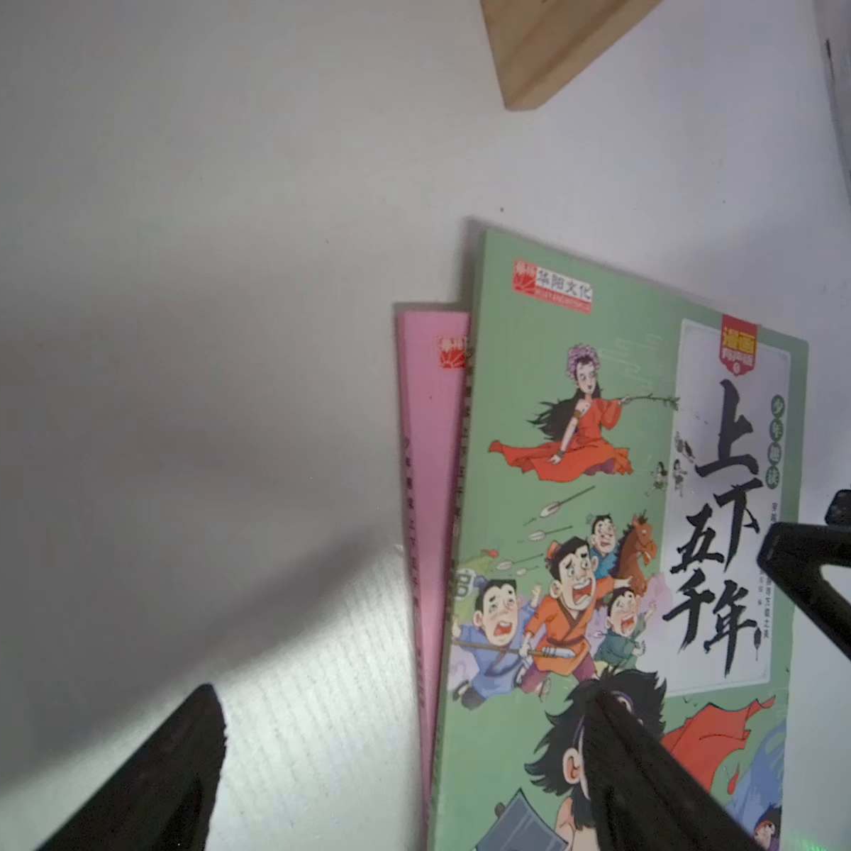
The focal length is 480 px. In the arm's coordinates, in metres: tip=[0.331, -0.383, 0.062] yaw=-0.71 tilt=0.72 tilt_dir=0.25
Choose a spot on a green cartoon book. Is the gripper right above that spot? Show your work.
Green cartoon book: pixel (633, 445)
Spot straight below the gripper: (344, 652)
Gap right in the picture ≈ 0.104 m
Gap up in the picture ≈ 0.054 m
Picture right, in the arm's axes = (cos(yaw), sin(yaw)) = (cos(-0.71), sin(-0.71)) = (0.758, -0.652)
Picture up, in the arm's axes = (-sin(yaw), cos(yaw)) = (0.652, 0.758)
Move = gap right · picture right + gap up · picture up = 0.104 · (0.758, -0.652) + 0.054 · (0.652, 0.758) = (0.114, -0.027) m
Goal = tip + move = (0.331, -0.383) + (0.114, -0.027) = (0.445, -0.410) m
Distance to move = √(0.114² + (-0.027)²) = 0.117 m
Lined up (within 0.02 m)? 0.117 ≥ 0.02, so no
